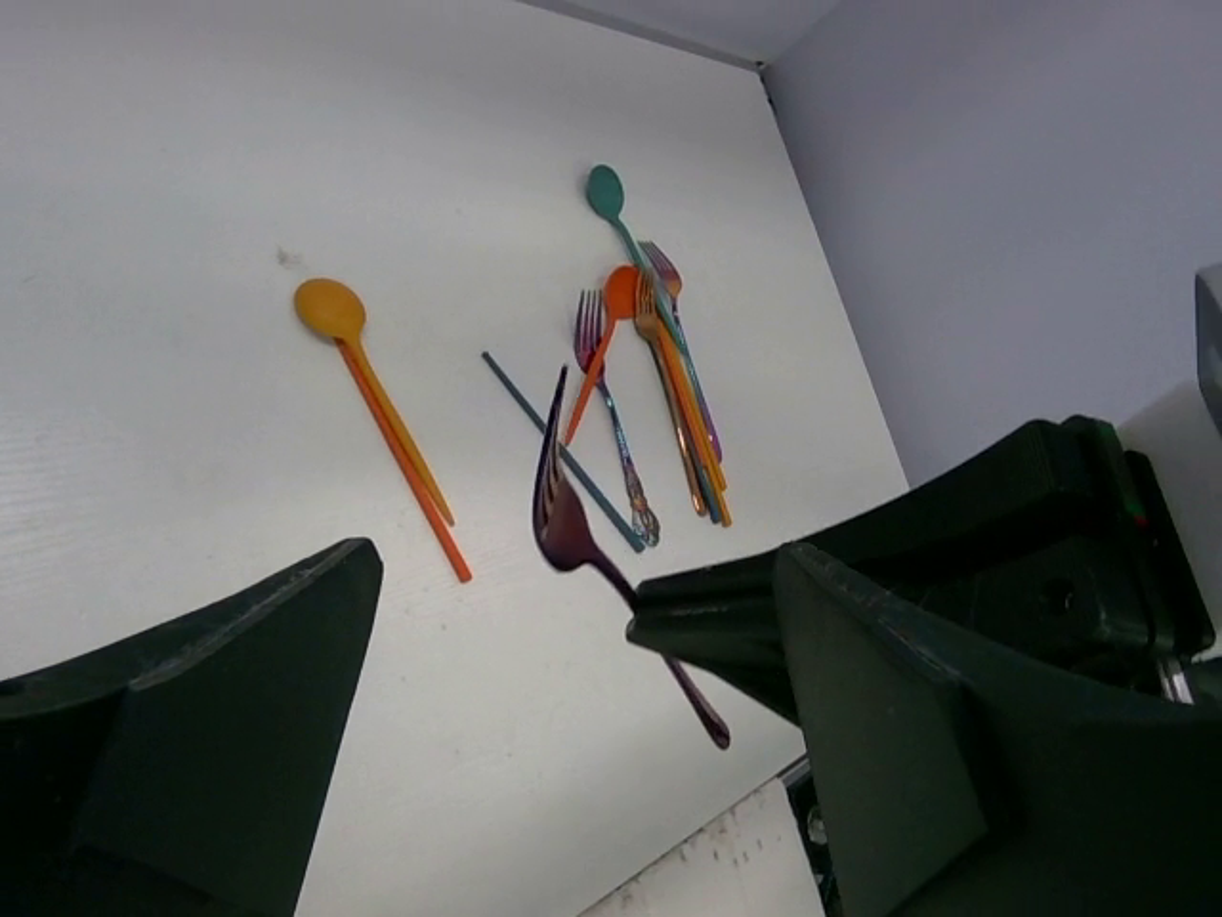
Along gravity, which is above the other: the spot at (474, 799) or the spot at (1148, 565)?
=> The spot at (1148, 565)
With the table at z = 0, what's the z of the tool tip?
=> 12.0 inches
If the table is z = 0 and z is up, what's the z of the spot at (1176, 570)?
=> 14.7 inches
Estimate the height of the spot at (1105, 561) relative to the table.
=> 14.5 inches
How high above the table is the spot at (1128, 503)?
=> 14.6 inches
